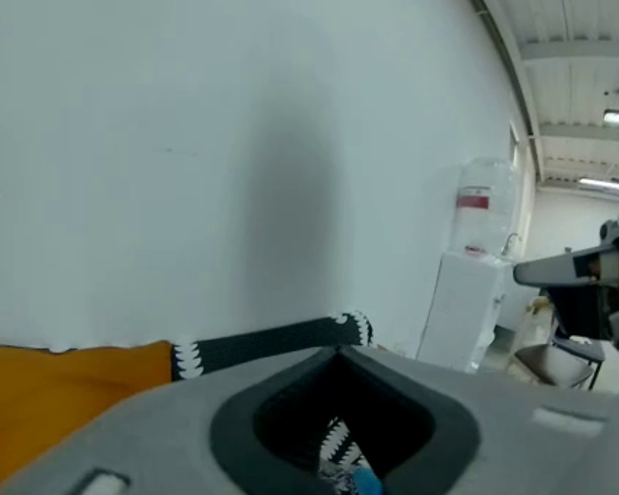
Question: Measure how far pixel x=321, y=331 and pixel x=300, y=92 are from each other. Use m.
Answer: 0.579

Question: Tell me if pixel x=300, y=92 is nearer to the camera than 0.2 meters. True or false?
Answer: false

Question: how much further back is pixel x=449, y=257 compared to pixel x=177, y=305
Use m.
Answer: 0.499

